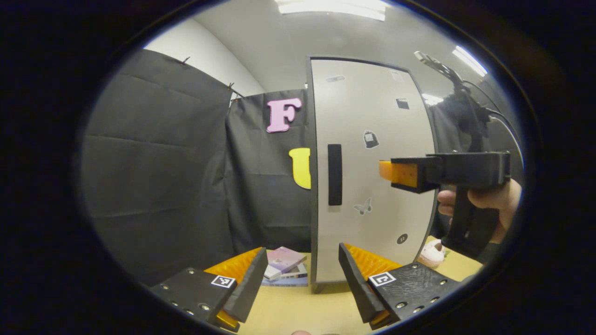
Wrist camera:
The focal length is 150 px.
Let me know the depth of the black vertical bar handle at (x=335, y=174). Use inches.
Its depth is about 12.7 in.
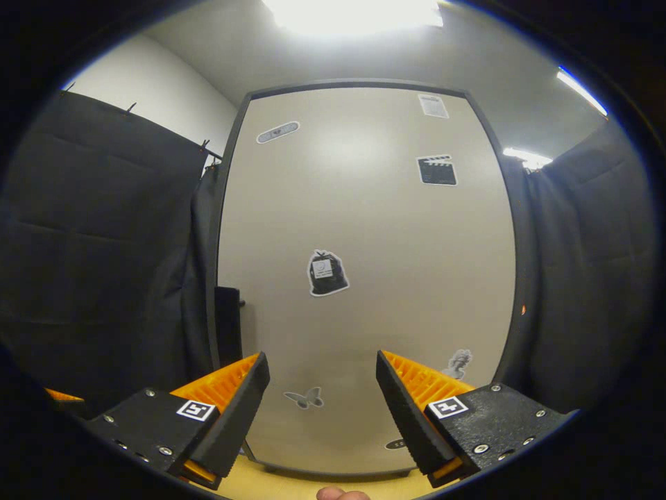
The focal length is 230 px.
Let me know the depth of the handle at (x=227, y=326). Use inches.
Its depth is about 7.9 in.
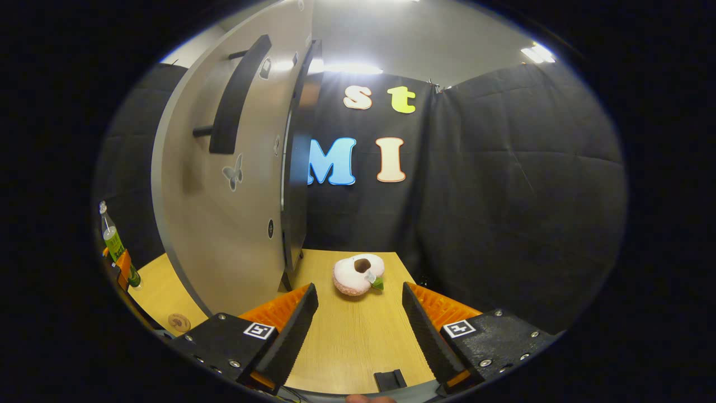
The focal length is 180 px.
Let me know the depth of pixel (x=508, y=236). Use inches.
Its depth is about 20.4 in.
